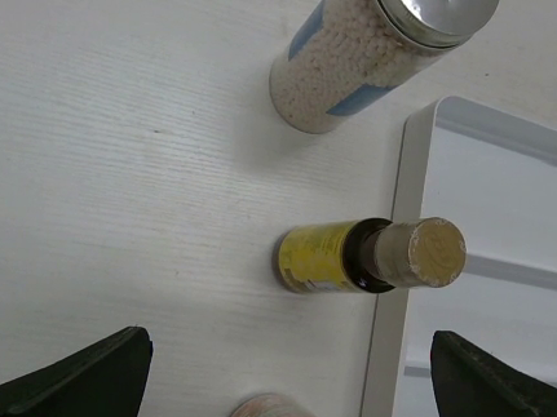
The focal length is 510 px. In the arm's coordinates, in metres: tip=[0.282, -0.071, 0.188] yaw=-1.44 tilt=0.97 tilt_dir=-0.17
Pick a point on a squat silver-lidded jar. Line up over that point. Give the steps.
Squat silver-lidded jar: at (383, 23)
Where the gripper would land: (187, 317)
Gap right in the image ≈ 0.057 m
Gap up in the image ≈ 0.127 m
Image right, in the arm's axes = (cos(yaw), sin(yaw)) = (cos(-1.44), sin(-1.44)) = (0.130, -0.991)
Image up, in the arm's axes = (-sin(yaw), cos(yaw)) = (0.991, 0.130)
Move = gap right × image right + gap up × image up = 0.057 × (0.130, -0.991) + 0.127 × (0.991, 0.130) = (0.133, -0.040) m
Target = tip + move = (0.282, -0.071) + (0.133, -0.040) = (0.415, -0.111) m
Length of the move = √(0.133² + (-0.040)²) = 0.139 m
Already lined up (within 0.02 m)? 0.139 ≥ 0.02, so no
